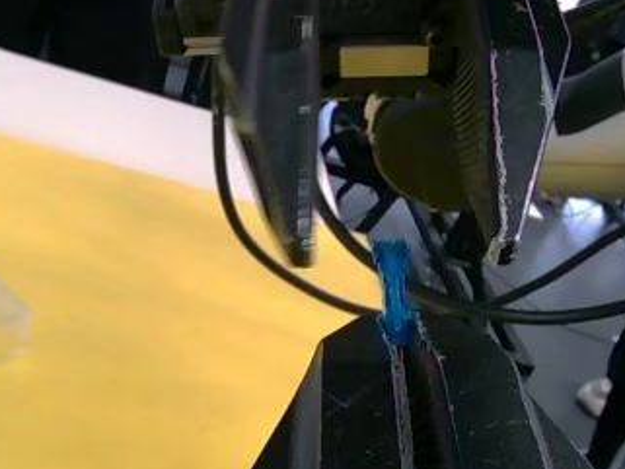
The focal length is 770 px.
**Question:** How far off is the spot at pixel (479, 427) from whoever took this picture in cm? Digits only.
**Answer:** 6.9

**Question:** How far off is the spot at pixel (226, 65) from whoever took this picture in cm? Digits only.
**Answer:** 12.5

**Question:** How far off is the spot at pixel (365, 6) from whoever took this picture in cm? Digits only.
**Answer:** 16.8

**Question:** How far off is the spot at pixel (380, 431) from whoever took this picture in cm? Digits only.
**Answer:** 6.8

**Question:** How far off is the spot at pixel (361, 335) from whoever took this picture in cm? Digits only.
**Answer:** 8.5

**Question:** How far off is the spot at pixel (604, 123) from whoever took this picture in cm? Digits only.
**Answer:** 31.7

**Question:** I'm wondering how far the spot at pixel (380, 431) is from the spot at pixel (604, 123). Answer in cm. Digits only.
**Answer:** 28.0

